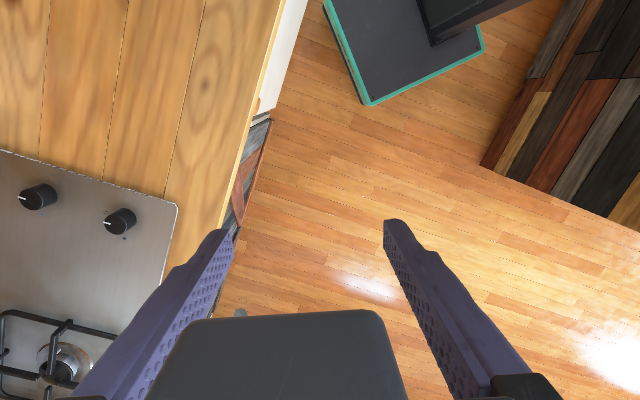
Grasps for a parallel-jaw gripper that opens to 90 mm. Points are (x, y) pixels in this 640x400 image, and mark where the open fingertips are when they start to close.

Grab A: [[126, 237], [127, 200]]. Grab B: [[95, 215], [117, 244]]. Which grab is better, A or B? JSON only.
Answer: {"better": "A", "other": "misses"}

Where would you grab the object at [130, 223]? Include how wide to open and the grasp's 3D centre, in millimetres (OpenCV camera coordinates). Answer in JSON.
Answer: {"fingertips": [[111, 204], [136, 232]], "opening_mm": 56, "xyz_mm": [-307, 30, 486]}

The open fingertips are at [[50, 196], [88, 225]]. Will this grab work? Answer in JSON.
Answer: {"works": false, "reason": "finger_hits_object"}

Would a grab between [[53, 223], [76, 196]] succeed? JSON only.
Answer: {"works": false, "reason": "misses"}

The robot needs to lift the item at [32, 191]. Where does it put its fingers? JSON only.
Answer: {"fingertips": [[31, 177], [54, 211]]}

